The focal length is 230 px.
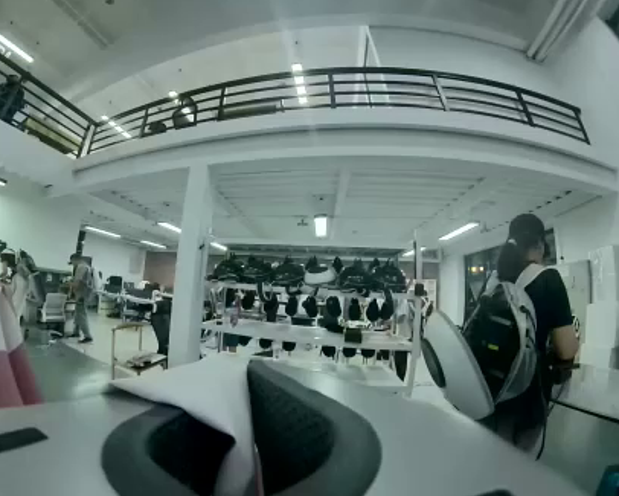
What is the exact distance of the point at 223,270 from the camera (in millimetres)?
2087

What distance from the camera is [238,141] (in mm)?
2135

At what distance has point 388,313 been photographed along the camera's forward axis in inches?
97.45

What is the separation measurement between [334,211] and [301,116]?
1960mm

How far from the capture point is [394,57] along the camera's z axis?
2616 millimetres

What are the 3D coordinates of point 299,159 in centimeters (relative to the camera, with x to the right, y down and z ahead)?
(-7.3, -83.1, 211.3)

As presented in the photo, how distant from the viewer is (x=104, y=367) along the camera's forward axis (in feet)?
6.02

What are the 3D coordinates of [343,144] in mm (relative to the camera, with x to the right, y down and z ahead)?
(342, -947, 2071)

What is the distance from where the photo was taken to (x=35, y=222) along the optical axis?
2306mm

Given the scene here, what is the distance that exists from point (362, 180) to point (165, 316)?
3080 mm

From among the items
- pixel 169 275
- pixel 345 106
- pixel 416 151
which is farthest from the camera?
pixel 169 275

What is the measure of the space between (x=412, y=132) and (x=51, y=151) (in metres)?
4.59

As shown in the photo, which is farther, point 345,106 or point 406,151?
point 345,106

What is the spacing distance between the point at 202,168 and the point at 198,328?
162.7 cm

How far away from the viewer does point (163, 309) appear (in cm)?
242.4

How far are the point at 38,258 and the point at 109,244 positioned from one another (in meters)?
2.84

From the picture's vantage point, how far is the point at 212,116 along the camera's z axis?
8.298ft

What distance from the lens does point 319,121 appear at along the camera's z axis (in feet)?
6.62

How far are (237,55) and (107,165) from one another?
4066mm

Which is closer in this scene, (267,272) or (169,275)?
(267,272)

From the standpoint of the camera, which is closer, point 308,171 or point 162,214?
point 308,171

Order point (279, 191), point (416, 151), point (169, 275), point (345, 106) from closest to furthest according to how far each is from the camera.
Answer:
point (416, 151) < point (345, 106) < point (279, 191) < point (169, 275)

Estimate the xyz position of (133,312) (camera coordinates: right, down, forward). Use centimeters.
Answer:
(-475.1, 184.4, 505.5)
